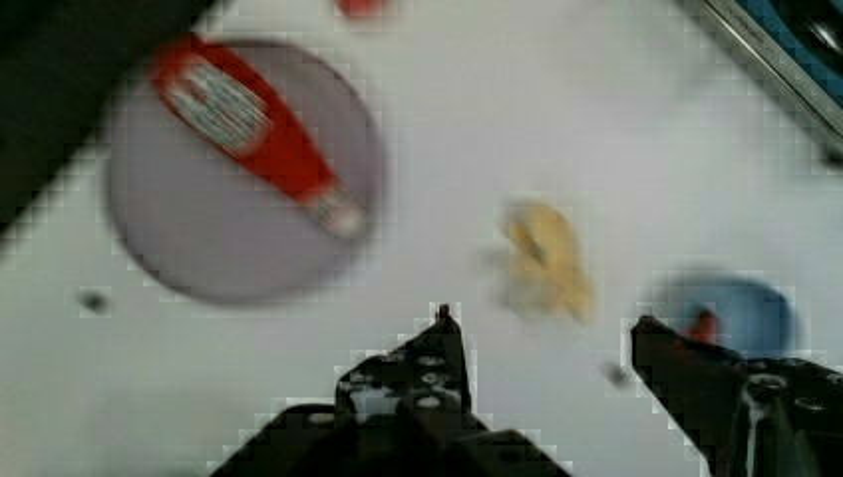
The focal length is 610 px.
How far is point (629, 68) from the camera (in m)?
0.58
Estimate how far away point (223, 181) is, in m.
0.54
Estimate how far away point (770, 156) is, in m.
0.59
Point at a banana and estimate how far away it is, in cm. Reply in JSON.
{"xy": [547, 261], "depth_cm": 56.7}
